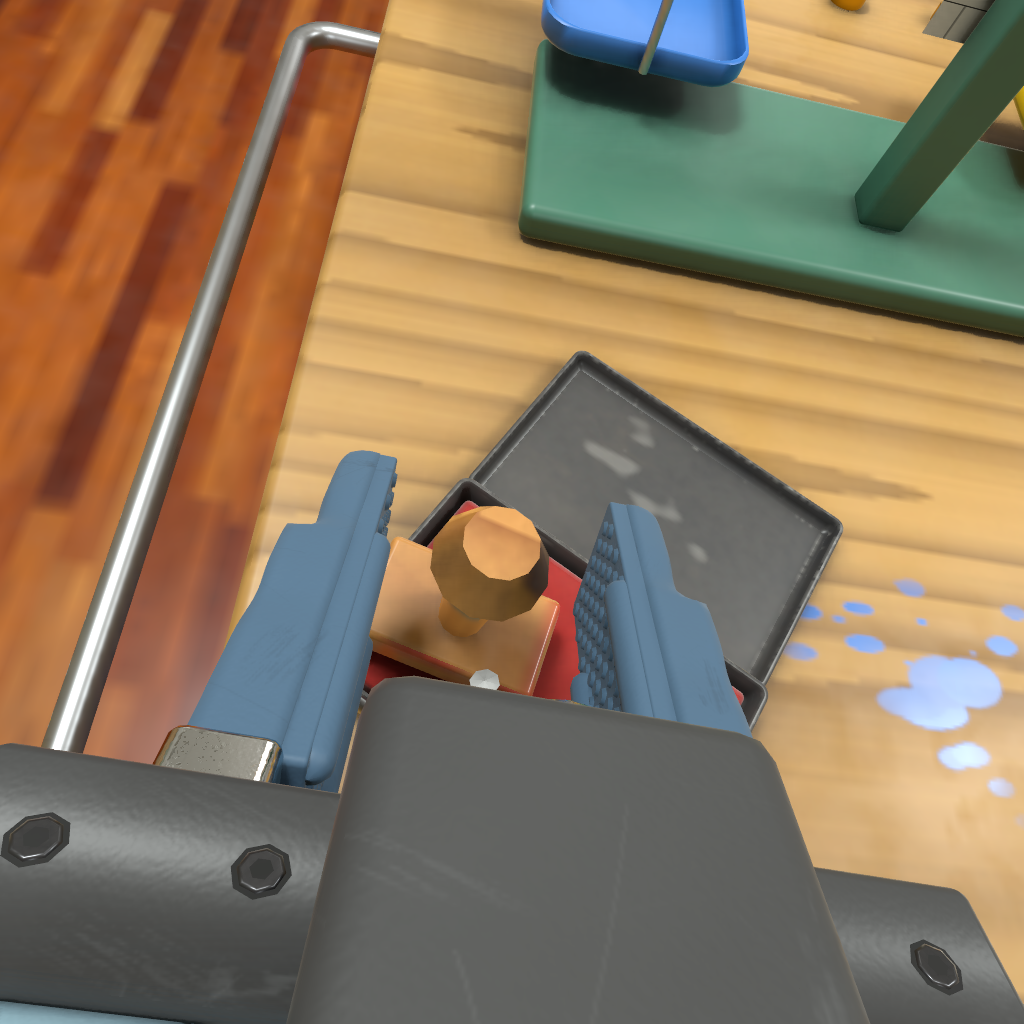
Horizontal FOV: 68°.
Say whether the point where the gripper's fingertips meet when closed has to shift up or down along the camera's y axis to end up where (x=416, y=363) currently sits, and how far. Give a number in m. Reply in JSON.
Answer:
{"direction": "up", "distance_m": 0.056}

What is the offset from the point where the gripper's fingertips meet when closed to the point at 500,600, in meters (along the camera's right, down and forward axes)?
(0.002, 0.013, -0.007)

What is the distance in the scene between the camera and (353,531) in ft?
0.40

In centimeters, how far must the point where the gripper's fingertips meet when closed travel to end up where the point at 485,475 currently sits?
8.9

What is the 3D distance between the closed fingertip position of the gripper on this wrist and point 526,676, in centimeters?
4.9

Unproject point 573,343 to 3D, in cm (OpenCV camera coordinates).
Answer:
(2.3, -6.2, 28.1)

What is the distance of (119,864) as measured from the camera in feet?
0.20

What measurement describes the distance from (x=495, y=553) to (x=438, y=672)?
0.186 ft

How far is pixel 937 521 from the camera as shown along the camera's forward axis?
0.28m

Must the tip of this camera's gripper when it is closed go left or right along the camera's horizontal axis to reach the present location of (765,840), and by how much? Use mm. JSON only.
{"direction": "right", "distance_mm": 21}

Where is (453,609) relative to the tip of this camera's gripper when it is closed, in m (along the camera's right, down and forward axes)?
(-0.009, 0.017, 0.016)

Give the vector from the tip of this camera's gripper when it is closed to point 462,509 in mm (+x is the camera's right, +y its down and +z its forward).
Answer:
(-10, -6, 69)

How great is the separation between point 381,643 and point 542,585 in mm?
51

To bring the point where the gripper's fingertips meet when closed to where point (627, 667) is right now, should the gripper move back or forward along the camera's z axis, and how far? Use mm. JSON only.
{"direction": "back", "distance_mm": 46}

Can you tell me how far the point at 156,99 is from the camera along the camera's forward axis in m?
1.28

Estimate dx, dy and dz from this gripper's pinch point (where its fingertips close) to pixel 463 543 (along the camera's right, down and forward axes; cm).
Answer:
(-0.5, 0.1, -0.9)

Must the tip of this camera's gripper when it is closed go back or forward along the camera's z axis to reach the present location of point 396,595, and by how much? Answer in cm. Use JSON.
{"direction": "forward", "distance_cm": 3.3}

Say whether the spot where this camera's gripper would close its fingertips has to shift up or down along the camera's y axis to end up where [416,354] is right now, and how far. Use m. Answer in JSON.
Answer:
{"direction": "up", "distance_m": 0.060}

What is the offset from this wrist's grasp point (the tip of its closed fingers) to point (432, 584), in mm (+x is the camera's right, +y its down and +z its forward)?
(-16, 14, 37)
